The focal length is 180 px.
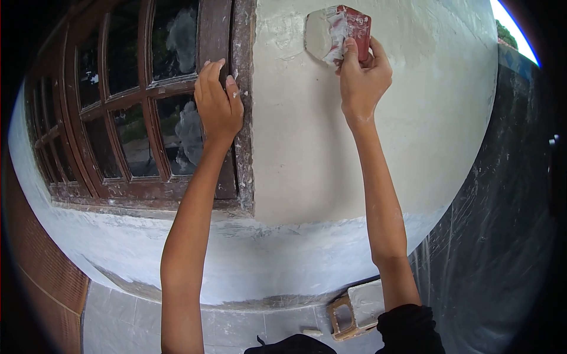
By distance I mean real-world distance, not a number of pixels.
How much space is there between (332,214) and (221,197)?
0.297m

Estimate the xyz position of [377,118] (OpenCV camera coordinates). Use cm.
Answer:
(18.9, -12.6, 31.2)

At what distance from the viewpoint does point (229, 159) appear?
37.2 centimetres

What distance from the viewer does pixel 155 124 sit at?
0.299 meters

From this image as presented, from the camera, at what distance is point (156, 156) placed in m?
0.335

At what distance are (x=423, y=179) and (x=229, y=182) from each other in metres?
0.580

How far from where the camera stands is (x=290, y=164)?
0.360m

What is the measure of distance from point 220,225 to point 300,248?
0.882 feet

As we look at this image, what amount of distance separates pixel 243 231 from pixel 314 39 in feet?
1.511

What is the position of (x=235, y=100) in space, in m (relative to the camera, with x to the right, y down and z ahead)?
(-0.076, -0.130, 0.265)

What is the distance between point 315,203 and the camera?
44.1cm

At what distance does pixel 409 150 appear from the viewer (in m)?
0.379

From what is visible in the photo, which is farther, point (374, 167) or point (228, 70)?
point (228, 70)

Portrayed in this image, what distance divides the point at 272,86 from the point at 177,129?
0.719 feet

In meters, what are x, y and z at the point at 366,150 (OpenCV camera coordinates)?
(0.111, -0.041, 0.221)

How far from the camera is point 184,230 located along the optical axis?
0.710 ft

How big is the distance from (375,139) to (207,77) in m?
0.258

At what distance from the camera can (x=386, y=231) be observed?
9.36 inches

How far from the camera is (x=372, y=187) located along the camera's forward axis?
23.6cm
